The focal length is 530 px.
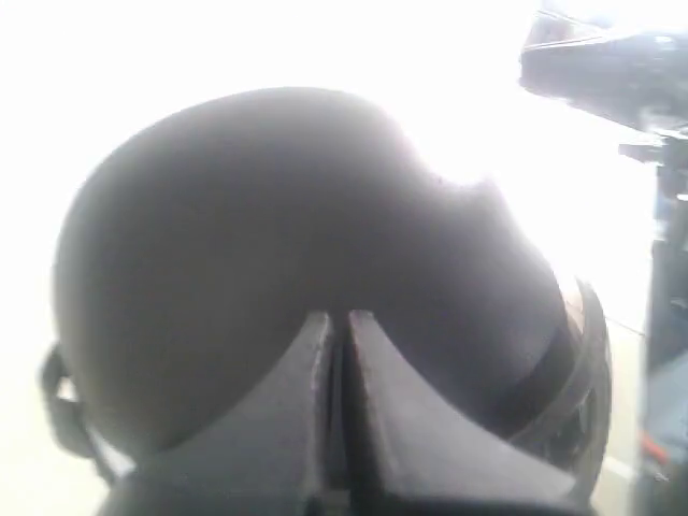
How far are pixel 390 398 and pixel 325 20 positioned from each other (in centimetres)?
65.3

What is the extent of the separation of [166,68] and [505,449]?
0.580m

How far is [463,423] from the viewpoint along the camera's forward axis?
73 millimetres

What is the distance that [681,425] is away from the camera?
792 millimetres

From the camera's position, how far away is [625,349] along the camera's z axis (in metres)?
0.605

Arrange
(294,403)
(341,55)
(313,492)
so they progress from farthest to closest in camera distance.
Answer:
1. (341,55)
2. (294,403)
3. (313,492)

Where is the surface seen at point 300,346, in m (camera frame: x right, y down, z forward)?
(-0.008, 0.021, 0.097)

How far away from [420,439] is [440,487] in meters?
0.014

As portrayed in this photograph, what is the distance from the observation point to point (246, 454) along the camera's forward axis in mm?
61

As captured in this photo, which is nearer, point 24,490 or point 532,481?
point 532,481

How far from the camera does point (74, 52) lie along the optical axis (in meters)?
0.521

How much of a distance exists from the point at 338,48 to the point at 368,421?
2.199ft

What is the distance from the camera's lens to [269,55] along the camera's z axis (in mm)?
625

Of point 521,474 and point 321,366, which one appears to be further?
point 321,366

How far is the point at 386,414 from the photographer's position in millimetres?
74

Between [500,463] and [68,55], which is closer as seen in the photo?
[500,463]

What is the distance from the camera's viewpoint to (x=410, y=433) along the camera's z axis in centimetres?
6.8

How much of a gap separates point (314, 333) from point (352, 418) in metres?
0.017

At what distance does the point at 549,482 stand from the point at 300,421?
0.032 meters

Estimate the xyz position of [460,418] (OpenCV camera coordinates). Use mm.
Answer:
(17, 26, 74)

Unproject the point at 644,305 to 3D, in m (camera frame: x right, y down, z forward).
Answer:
(0.381, 0.090, 0.674)

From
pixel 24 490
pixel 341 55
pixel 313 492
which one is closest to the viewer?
pixel 313 492

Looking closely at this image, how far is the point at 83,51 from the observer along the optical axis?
52.5 centimetres
